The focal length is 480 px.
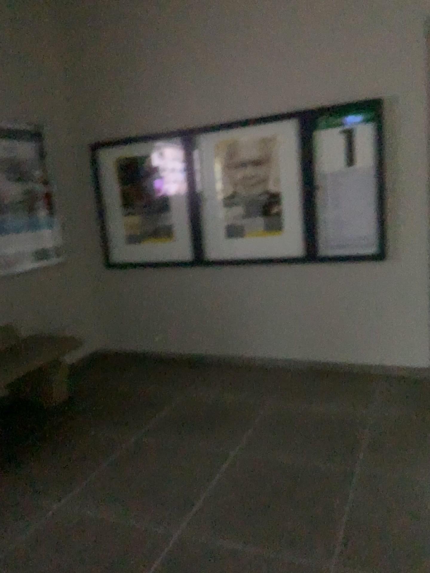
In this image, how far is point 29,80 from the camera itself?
4.02 metres

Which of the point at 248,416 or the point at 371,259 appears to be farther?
the point at 371,259

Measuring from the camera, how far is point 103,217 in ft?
14.5

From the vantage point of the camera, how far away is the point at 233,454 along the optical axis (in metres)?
2.73

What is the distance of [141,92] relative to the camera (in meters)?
4.05

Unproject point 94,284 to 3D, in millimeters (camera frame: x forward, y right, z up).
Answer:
(4609, -1143, -39)

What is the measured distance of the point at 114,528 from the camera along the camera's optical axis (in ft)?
7.20

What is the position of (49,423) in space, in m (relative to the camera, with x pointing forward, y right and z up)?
(3.33, -1.13, -0.98)

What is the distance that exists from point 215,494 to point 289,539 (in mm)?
456

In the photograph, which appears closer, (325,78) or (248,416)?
(248,416)

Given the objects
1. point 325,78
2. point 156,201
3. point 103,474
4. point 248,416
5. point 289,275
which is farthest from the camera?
point 156,201

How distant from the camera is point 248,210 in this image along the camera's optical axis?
12.8 feet

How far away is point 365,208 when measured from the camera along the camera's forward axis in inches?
139

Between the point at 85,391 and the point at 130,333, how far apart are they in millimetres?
865

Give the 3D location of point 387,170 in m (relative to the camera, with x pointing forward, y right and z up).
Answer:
(3.42, 1.23, 0.78)

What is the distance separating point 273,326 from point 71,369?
184cm

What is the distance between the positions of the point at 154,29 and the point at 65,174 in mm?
1452

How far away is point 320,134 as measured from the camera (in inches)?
140

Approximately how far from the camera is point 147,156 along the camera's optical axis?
4113mm

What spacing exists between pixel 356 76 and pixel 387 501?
271cm

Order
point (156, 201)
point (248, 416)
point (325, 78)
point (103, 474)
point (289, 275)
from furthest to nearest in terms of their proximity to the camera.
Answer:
1. point (156, 201)
2. point (289, 275)
3. point (325, 78)
4. point (248, 416)
5. point (103, 474)

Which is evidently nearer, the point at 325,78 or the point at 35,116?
the point at 325,78

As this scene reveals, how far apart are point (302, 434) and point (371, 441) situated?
396 mm
